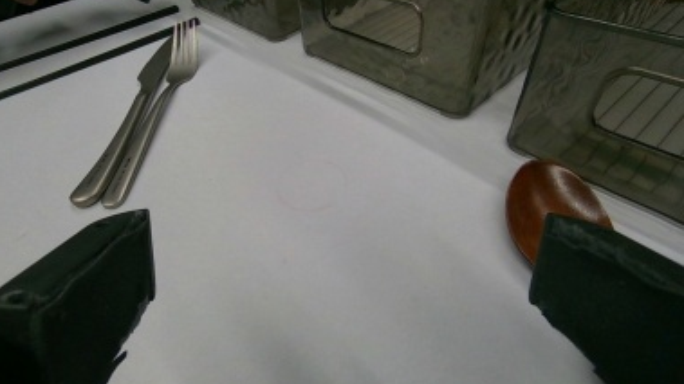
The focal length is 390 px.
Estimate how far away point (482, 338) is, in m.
0.15
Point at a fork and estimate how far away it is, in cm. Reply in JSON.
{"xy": [183, 67], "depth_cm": 32.3}
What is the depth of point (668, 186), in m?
0.17
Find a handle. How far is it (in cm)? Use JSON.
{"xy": [87, 193], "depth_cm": 22.9}
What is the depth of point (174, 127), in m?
0.27
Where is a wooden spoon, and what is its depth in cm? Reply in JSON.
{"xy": [549, 190], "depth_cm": 17.3}
